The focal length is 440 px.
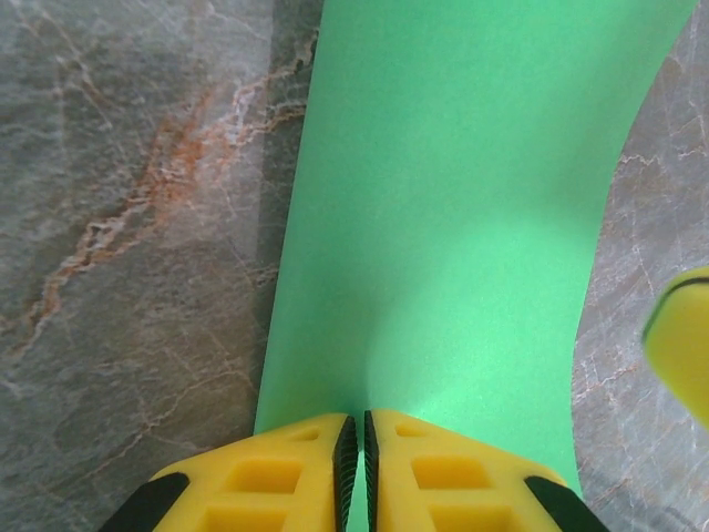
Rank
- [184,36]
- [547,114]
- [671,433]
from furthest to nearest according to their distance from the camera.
[671,433]
[547,114]
[184,36]

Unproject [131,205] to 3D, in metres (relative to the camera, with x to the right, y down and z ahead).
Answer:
(-0.031, -0.009, 0.061)

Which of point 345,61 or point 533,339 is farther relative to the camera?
point 533,339

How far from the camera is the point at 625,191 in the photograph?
117 millimetres

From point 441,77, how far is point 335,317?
48mm

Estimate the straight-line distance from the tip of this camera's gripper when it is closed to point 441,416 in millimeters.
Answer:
23

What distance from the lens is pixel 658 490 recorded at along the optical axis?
0.610 feet

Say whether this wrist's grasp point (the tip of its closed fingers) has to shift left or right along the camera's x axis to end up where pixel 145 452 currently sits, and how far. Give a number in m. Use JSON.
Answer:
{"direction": "left", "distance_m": 0.035}

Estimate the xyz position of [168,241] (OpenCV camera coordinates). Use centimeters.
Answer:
(-2.7, -0.4, 6.5)

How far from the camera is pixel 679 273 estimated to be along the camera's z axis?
14.4 centimetres

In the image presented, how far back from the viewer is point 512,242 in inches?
3.90

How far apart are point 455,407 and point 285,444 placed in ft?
0.159

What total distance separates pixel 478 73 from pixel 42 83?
2.74 inches

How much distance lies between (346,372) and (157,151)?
5.2cm

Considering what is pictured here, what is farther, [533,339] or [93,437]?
[533,339]

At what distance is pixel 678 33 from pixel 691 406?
0.096 m

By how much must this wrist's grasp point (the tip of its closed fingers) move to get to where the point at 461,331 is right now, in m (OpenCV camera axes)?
(0.024, -0.020, 0.005)

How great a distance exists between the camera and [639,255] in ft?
0.423

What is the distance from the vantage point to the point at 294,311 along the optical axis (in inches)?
3.04

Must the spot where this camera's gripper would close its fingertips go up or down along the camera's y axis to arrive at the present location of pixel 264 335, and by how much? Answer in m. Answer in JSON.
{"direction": "up", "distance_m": 0.023}

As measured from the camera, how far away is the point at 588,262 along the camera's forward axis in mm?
117

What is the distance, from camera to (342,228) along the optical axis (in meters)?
0.078

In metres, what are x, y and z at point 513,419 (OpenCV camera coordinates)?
(0.044, 0.041, 0.117)

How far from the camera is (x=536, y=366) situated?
0.115 meters

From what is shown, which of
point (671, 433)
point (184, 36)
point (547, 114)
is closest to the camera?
point (184, 36)

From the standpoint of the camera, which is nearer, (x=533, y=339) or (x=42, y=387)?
(x=42, y=387)
